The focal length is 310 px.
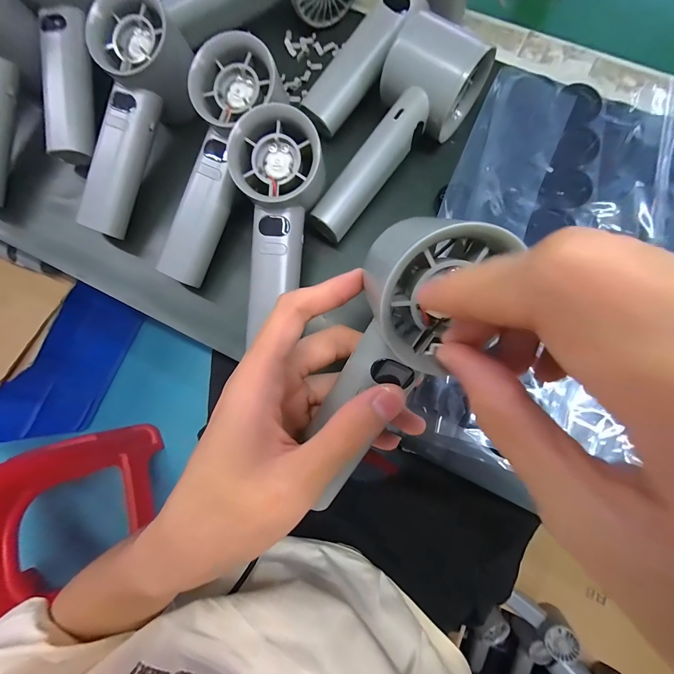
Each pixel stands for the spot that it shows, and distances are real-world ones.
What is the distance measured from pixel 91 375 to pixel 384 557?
892 millimetres

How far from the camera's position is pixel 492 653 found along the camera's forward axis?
615 mm

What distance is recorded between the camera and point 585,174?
21.5 centimetres

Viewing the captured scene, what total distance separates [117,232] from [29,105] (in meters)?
0.141

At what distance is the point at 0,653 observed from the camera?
0.629ft

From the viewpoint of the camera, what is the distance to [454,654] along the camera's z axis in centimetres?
33.3

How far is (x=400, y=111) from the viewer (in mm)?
205

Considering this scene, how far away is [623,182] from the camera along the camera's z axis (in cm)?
21.5

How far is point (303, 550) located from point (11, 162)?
0.447 metres

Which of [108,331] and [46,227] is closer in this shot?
[46,227]

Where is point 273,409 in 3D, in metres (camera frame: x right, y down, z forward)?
(-0.026, 0.029, 0.125)

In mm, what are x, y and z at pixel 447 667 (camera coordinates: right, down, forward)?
(116, 347, 325)

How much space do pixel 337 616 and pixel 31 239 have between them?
408 mm

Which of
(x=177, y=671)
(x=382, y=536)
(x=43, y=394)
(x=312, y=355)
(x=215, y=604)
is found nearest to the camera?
(x=312, y=355)

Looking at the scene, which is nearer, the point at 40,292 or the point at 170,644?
the point at 170,644

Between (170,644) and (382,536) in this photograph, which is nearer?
(170,644)

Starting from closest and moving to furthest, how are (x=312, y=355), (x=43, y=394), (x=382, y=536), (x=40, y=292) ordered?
(x=312, y=355) < (x=382, y=536) < (x=43, y=394) < (x=40, y=292)

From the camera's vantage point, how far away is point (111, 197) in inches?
9.11

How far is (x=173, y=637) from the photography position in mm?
218

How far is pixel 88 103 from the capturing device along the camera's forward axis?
0.820 feet

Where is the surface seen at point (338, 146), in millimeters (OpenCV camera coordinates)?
(2, -154, 250)

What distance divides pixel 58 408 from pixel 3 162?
2.649 ft

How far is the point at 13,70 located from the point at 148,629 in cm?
43.0
